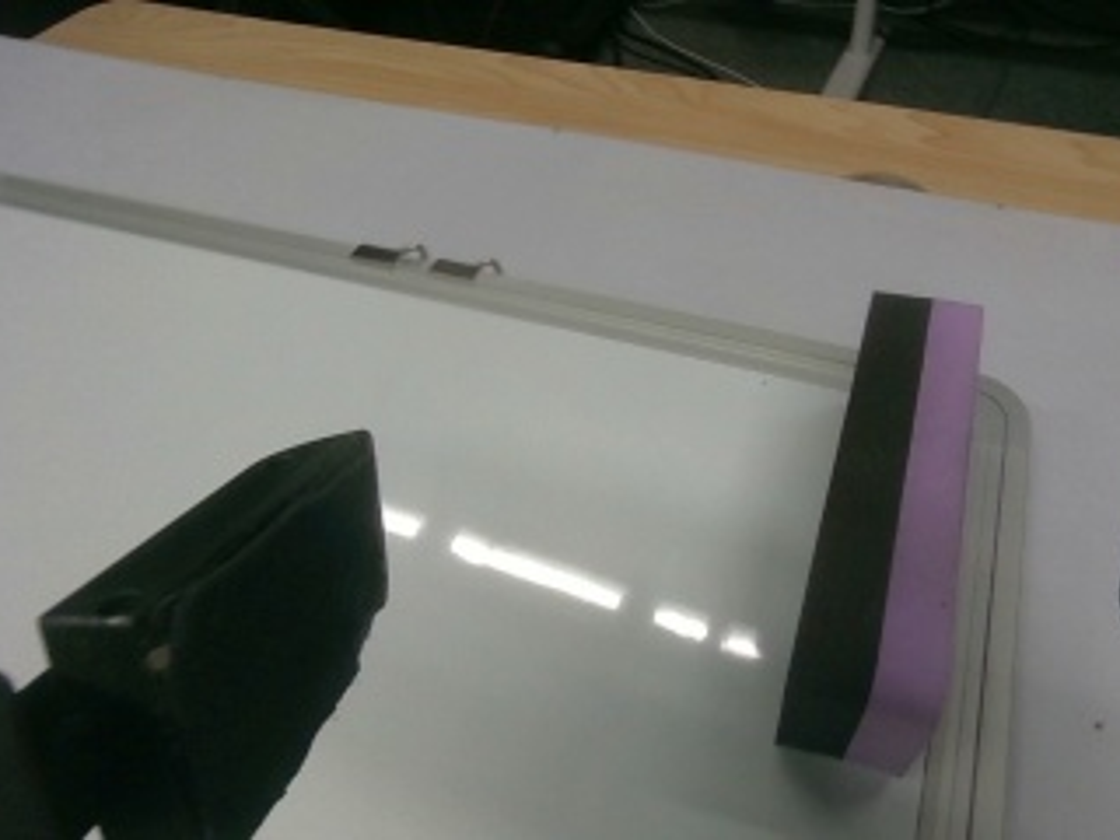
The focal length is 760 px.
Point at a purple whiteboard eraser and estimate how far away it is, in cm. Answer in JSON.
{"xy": [873, 638], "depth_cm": 14.4}
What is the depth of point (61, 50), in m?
0.432
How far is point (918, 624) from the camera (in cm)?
14.4
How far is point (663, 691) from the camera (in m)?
0.187
